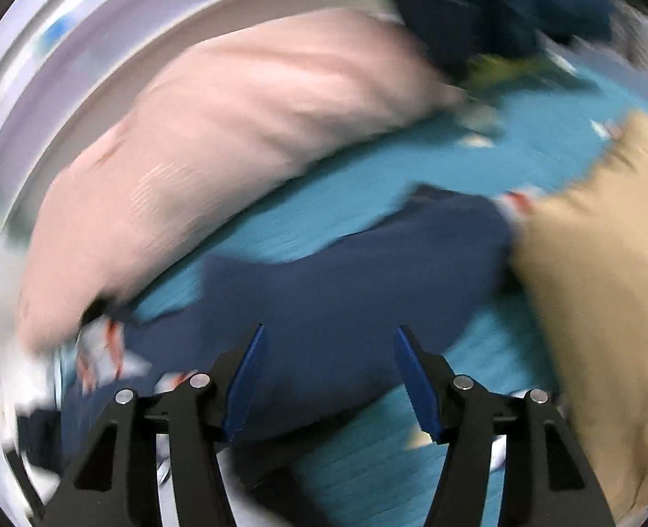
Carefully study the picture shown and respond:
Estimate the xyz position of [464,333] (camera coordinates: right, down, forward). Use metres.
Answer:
(0.109, 0.055, 0.185)

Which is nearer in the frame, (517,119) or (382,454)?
(382,454)

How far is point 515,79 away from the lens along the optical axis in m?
0.380

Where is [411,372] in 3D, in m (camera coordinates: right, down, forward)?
(0.033, 0.041, 0.092)

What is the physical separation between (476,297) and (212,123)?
31.8 cm

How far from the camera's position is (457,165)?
0.291 meters

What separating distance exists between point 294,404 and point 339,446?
1.85 inches

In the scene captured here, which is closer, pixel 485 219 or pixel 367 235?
pixel 485 219

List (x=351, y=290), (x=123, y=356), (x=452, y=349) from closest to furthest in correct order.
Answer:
(x=452, y=349), (x=351, y=290), (x=123, y=356)

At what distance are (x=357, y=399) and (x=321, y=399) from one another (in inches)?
1.04

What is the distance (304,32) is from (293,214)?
253mm

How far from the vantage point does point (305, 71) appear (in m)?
0.256

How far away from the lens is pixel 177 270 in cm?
37.7

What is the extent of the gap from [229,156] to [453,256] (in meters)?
0.258

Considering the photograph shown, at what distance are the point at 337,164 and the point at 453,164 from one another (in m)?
0.166

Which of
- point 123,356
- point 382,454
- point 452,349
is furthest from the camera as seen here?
point 123,356

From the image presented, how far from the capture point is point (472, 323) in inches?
7.35

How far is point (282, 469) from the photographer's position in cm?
16.7

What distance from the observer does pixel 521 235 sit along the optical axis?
152 mm

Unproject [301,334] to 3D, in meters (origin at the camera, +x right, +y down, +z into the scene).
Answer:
(-0.018, 0.057, 0.211)

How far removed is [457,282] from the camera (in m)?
0.193

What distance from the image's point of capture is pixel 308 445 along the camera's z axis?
17.4cm
